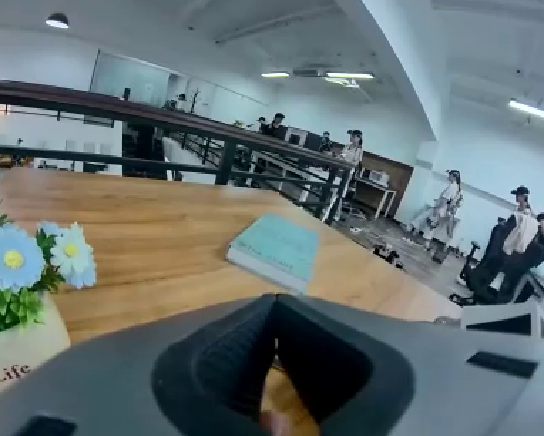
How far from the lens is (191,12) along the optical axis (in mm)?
3330

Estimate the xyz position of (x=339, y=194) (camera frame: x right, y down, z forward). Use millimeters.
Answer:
(607, -203, 1871)

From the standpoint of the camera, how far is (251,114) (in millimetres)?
4942

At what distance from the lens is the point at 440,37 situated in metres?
1.98

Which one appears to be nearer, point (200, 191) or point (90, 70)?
point (200, 191)

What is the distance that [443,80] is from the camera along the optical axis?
8.842 feet

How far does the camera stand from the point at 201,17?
353.6 centimetres

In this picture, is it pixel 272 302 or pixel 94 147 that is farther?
pixel 94 147

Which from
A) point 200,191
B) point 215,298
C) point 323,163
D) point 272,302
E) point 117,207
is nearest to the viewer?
point 272,302

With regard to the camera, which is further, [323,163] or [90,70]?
[90,70]

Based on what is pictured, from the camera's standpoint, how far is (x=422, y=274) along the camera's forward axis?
2.46m

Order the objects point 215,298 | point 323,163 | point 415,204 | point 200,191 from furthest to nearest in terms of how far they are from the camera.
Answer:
point 415,204 → point 323,163 → point 200,191 → point 215,298

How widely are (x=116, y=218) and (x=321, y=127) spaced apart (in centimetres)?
536.5

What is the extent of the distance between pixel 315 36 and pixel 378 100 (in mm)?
2064

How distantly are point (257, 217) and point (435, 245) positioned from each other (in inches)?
173.87

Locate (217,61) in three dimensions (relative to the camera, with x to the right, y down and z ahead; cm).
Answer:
(-150.1, -417.2, 478.5)

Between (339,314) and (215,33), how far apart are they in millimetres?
6462

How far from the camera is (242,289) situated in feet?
1.19

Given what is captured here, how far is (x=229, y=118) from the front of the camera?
4.93 m

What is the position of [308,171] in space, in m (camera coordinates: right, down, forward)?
(0.398, -0.501, 2.283)

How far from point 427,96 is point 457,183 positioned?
195.4 cm

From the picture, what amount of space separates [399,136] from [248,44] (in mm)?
4276

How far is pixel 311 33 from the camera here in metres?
3.16
